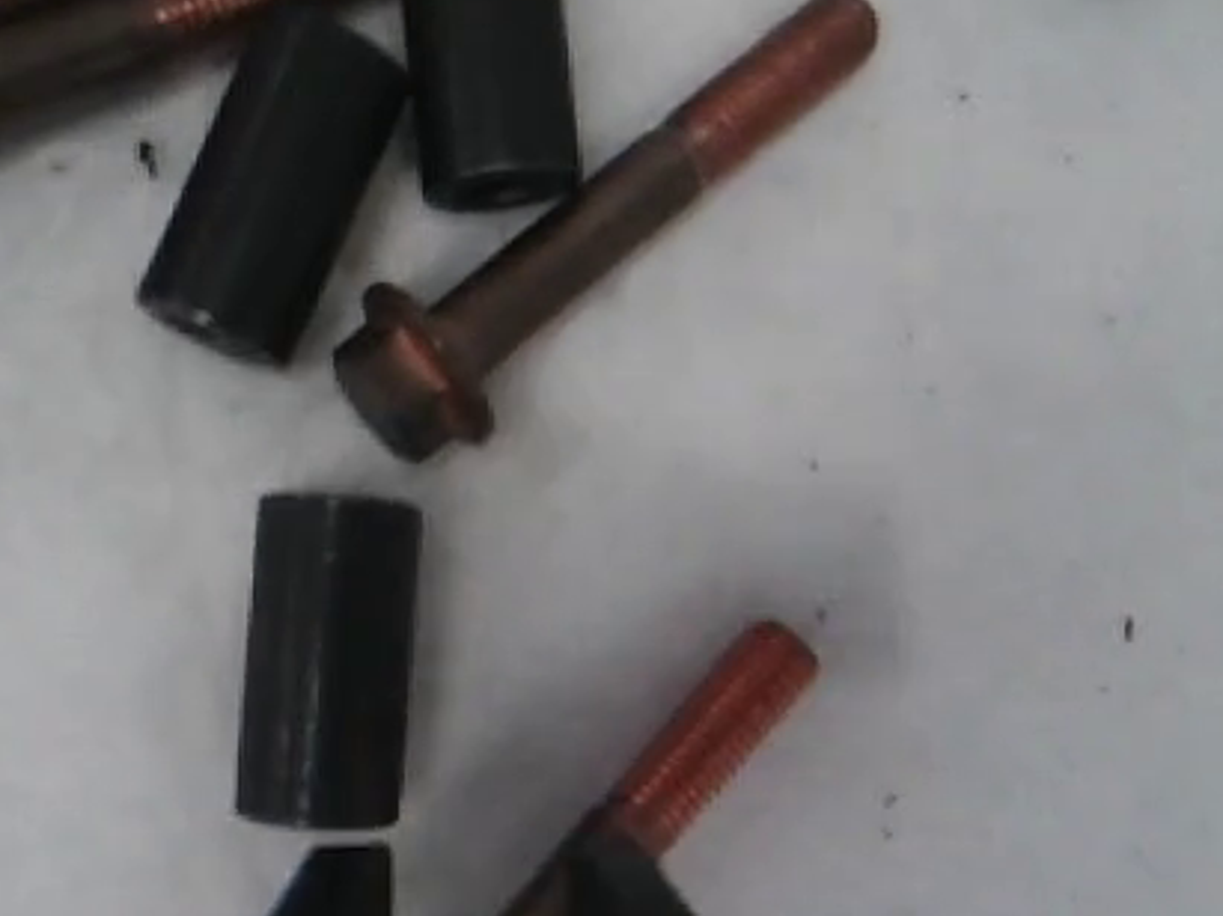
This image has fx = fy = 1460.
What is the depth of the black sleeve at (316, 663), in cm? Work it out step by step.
True size: about 1.7 cm
Opposite edges: (244, 657), (410, 671)
Size in pixels = sqrt((410 - 244)^2 + (671 - 657)^2) = 167 px
Distance from the camera = focal length * true size / size in pixels = 1460 * 1.7 / 167 = 14.9 cm
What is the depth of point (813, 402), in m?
0.174
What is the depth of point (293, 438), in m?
0.164
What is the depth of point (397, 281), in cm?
16.7
